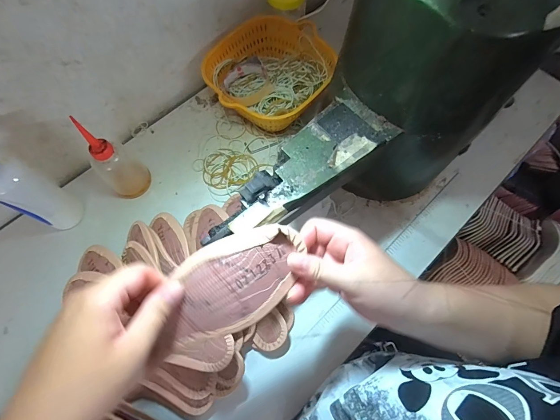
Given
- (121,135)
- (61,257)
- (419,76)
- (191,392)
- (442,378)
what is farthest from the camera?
(121,135)

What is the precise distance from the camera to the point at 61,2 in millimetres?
351

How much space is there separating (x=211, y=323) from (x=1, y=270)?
423 mm

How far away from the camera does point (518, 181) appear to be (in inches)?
48.31

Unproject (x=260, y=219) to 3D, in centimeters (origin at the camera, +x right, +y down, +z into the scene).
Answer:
(-2.0, 1.0, 31.4)

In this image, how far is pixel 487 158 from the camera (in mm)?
539

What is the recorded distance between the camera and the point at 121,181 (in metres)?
0.490

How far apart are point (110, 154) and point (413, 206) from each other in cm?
48.3

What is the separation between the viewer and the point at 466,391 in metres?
0.224

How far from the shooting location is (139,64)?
18.97 inches

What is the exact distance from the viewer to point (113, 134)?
0.525 metres

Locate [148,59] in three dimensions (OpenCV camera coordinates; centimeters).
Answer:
(-21.2, -24.4, 48.7)

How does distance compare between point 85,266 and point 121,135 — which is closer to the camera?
point 85,266

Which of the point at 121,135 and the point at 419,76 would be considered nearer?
the point at 419,76

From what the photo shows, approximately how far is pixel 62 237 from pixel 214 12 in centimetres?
45.3

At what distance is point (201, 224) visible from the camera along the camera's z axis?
476mm

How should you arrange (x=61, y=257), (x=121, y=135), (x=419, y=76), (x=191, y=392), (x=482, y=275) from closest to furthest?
1. (x=419, y=76)
2. (x=191, y=392)
3. (x=61, y=257)
4. (x=121, y=135)
5. (x=482, y=275)

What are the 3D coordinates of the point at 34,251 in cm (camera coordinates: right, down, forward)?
(-39.0, 6.6, 47.8)

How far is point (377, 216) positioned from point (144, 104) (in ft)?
1.490

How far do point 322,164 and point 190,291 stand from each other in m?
0.190

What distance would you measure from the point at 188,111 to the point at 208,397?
1.566 ft

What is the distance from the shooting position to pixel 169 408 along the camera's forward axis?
406 mm

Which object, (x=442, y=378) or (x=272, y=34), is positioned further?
(x=272, y=34)
